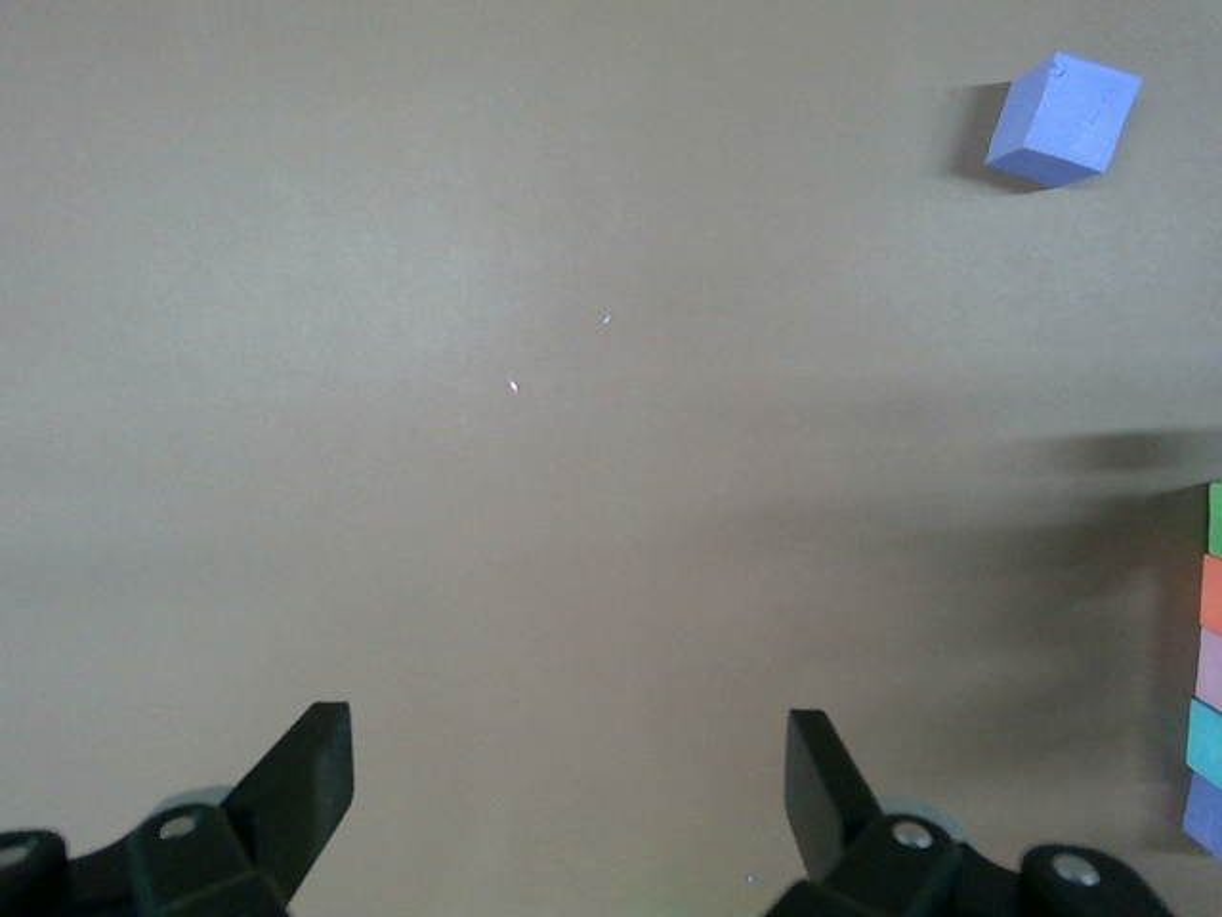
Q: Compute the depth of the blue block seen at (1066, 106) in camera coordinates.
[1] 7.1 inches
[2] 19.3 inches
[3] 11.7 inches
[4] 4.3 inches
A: 2
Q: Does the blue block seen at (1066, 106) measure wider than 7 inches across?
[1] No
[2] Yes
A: 1
